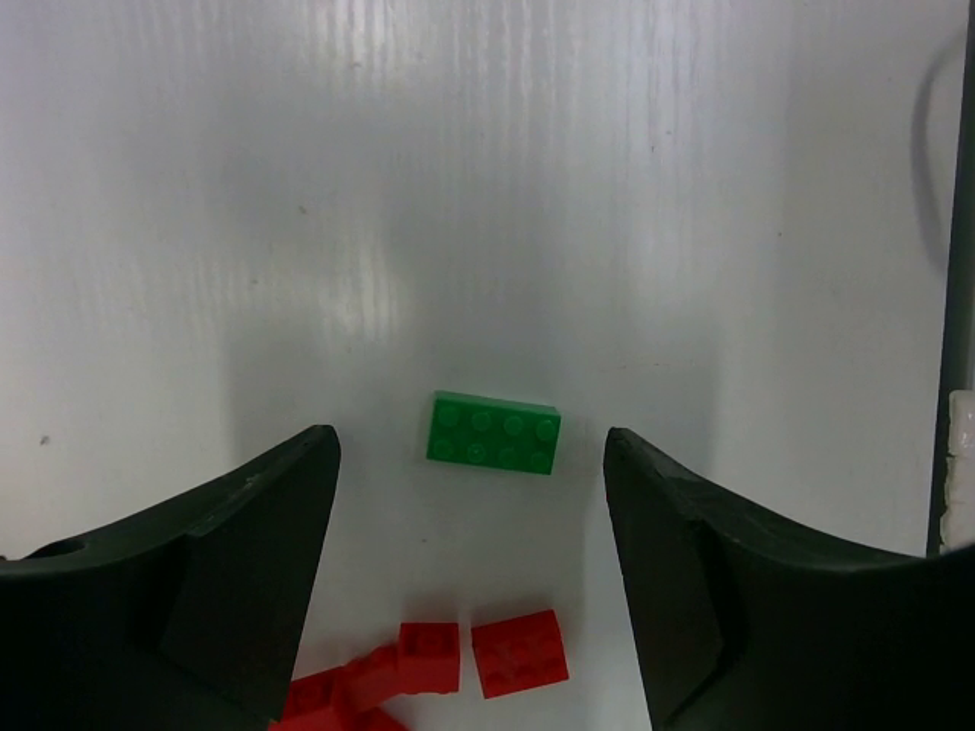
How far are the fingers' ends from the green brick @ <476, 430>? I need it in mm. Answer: The gap is 5 mm.
